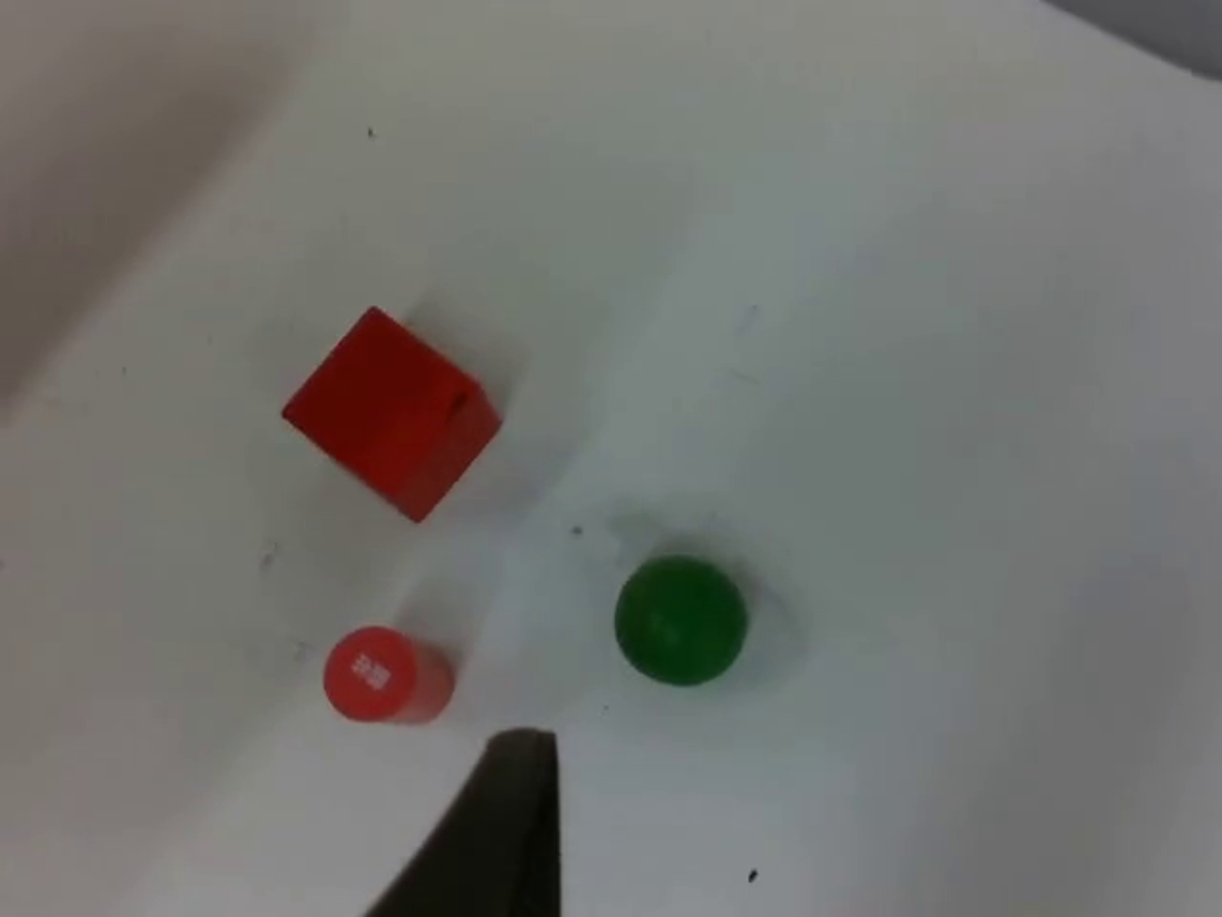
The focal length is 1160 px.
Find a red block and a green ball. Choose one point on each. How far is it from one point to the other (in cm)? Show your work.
Red block: pixel (388, 405), depth ≈ 38.7 cm
Green ball: pixel (680, 612), depth ≈ 37.4 cm
Gap in the image plane ≈ 11.8 cm
Depth gap = 38.7 − 37.4 = 1.3 cm
Total distance = √(gap in the image plane² + depth gap²) = √(11.8² + 1.3²) = 11.9 cm
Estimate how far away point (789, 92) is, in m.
0.467
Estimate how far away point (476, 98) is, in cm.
47.2
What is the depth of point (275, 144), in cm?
47.0
